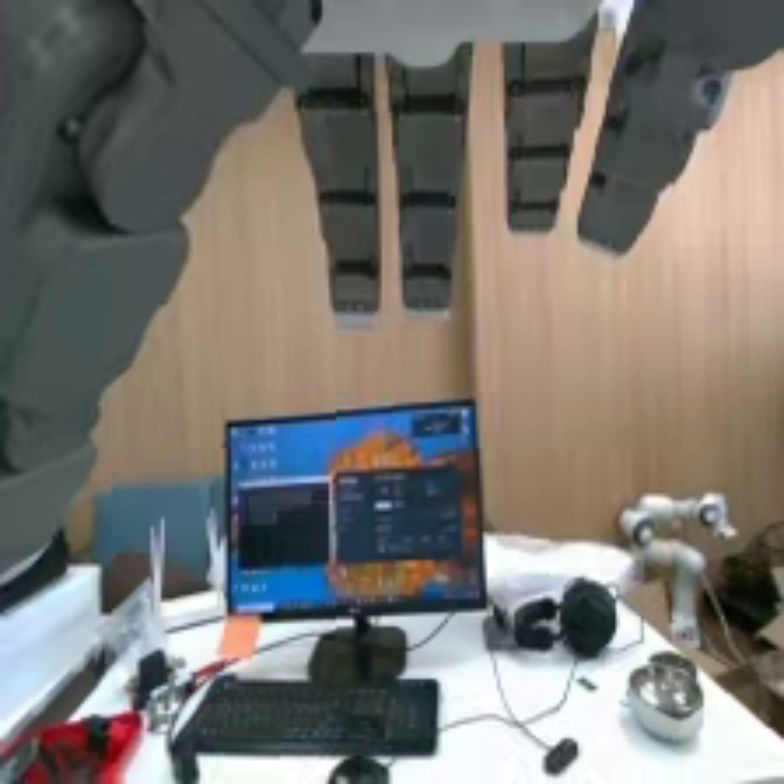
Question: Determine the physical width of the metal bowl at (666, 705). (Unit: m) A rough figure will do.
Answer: roughly 0.10 meters

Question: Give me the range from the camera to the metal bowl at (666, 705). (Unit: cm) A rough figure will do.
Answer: roughly 74 centimeters

